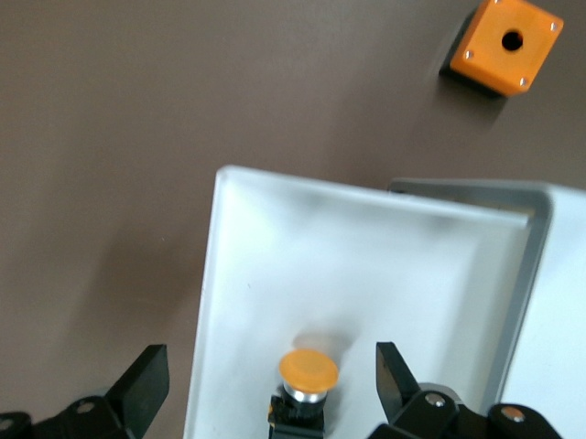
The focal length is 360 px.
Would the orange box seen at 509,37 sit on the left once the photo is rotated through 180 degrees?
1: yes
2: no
1
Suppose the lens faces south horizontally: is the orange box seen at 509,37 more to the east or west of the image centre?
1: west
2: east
1
